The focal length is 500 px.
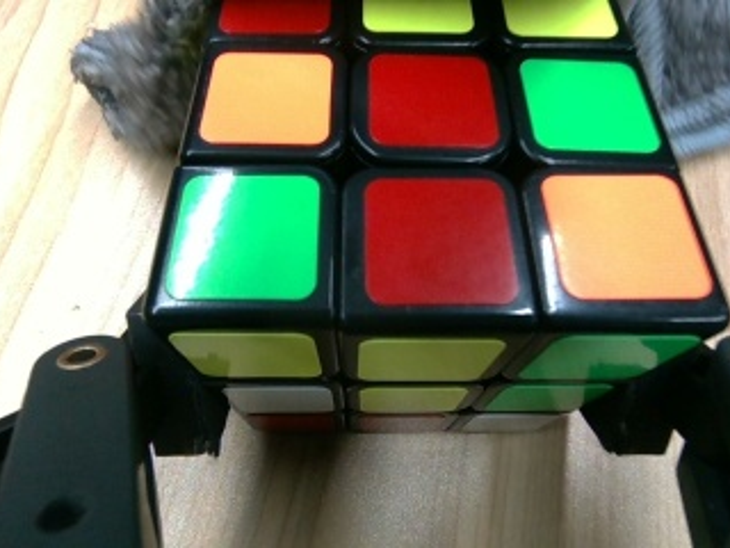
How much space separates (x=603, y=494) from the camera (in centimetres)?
9.2

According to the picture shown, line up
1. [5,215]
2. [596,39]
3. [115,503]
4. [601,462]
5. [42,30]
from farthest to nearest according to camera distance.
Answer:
1. [42,30]
2. [5,215]
3. [601,462]
4. [596,39]
5. [115,503]

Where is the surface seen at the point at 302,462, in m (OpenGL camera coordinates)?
(-0.012, -0.036, -0.094)

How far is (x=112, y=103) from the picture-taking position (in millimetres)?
114

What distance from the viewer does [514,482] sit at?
93 mm

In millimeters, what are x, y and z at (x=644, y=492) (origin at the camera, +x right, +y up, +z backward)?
(52, -41, -92)

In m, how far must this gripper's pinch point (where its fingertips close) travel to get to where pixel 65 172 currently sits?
0.090

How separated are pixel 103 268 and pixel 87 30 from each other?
0.084m

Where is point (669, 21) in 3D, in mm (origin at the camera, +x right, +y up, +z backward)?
(83, 69, -136)

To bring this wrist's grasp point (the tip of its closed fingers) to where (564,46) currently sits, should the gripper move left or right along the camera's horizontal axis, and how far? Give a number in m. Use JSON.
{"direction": "right", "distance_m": 0.017}

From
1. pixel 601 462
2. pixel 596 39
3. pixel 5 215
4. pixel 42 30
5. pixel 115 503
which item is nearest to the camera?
pixel 115 503

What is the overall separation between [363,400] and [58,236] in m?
0.090

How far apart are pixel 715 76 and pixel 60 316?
17.7cm

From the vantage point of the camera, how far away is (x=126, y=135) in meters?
0.120

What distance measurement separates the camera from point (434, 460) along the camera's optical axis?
94 millimetres

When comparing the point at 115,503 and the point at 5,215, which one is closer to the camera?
the point at 115,503

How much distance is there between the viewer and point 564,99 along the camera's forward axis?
5.9 centimetres

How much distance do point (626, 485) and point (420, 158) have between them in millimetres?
77

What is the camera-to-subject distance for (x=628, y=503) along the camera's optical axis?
0.300 feet

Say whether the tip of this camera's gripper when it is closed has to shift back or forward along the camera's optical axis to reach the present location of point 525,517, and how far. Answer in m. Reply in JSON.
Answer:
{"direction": "back", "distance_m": 0.021}

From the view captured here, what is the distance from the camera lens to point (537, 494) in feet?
0.302

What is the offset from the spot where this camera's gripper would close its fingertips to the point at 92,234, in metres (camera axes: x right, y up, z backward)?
(-0.073, 0.011, -0.004)

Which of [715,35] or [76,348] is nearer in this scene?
[76,348]

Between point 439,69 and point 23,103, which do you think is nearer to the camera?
point 439,69

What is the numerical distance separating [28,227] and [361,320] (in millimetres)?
107

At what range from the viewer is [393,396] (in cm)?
6.7

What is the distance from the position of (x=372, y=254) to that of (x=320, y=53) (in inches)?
1.14
